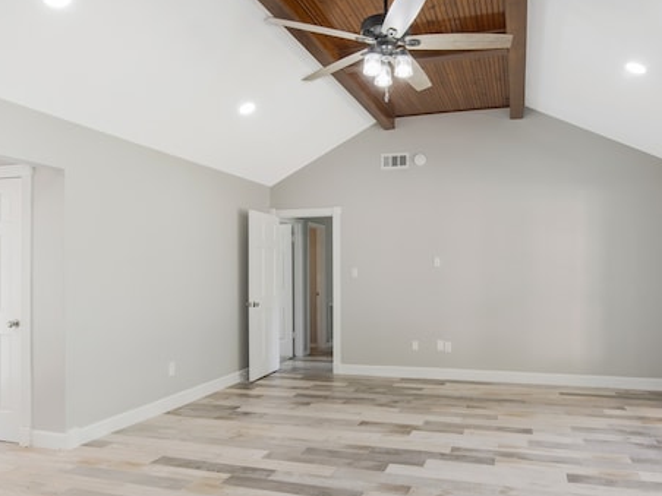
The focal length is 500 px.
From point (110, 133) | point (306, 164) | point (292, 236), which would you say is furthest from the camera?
point (292, 236)

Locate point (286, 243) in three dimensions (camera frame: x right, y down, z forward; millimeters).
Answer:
(-639, -58, 7469)

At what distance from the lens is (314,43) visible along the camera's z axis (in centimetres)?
395

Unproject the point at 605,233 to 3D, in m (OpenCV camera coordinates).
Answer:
(3.00, -0.16, 5.17)

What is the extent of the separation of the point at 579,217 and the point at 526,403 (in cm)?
215

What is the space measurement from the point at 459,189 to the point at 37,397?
4.53m

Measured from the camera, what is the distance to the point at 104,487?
10.2 ft

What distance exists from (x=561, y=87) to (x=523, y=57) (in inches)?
31.9

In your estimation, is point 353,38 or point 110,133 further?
point 110,133

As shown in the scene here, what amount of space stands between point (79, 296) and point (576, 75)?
4.39 metres

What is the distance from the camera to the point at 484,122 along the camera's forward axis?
18.8 ft

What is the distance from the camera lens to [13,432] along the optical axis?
4.05 m

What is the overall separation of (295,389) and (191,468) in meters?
2.17

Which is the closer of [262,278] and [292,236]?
[262,278]

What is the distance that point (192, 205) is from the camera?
17.1 feet

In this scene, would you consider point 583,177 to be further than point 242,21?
Yes

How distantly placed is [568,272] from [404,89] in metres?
2.67

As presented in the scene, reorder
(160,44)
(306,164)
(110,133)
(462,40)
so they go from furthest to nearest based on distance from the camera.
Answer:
(306,164) > (110,133) > (160,44) > (462,40)

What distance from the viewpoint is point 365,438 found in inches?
150

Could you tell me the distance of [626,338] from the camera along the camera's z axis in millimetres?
5054

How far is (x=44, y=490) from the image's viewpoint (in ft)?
10.2

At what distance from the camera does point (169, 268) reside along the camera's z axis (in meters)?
4.89

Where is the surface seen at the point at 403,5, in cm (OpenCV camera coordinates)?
(38, -124, 258)
